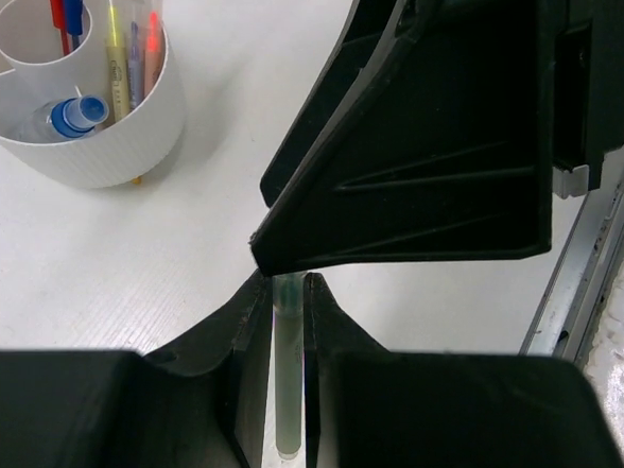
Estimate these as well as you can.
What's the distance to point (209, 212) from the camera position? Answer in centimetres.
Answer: 35.4 centimetres from the camera.
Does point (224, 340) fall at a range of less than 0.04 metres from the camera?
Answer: no
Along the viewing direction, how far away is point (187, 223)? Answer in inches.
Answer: Roughly 13.8 inches from the viewpoint.
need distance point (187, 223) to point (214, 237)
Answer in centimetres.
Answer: Straight line: 2.7 centimetres.
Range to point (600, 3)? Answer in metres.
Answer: Looks like 0.082 metres.
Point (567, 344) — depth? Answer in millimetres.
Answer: Approximately 347 millimetres.
